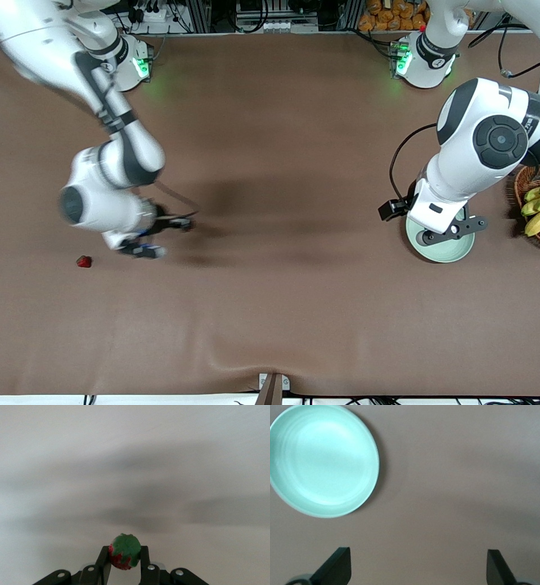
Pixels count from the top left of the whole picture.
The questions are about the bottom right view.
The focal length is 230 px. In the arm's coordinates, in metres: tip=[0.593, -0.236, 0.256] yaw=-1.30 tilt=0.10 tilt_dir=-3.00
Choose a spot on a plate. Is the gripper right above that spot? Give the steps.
Plate: pixel (321, 459)
Spot straight below the gripper: (429, 482)
Offset right in the image ≈ -0.194 m
Offset up in the image ≈ 0.046 m
Image right, in the arm's axes = (cos(yaw), sin(yaw)) = (cos(-1.30), sin(-1.30)) = (0.267, -0.964)
Image up, in the arm's axes = (-sin(yaw), cos(yaw)) = (0.964, 0.267)
Move = offset right × image right + offset up × image up = -0.194 × (0.267, -0.964) + 0.046 × (0.964, 0.267) = (-0.007, 0.199) m
Goal = tip + move = (0.593, -0.236) + (-0.007, 0.199) = (0.586, -0.037) m
Length of the move = √((-0.007)² + 0.199²) = 0.199 m
Lined up (within 0.02 m)? 0.199 ≥ 0.02, so no
